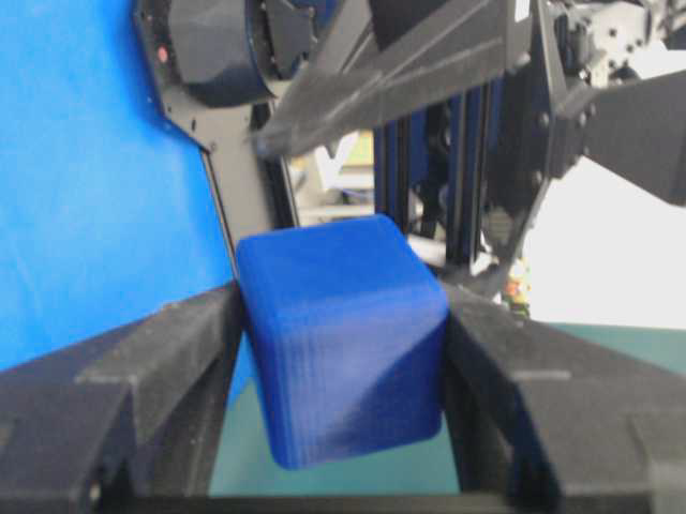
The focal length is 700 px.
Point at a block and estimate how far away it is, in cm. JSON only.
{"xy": [343, 332], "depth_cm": 13.2}
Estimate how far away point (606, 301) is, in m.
3.07
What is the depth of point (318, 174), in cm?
107.7
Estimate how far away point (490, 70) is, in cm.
19.7
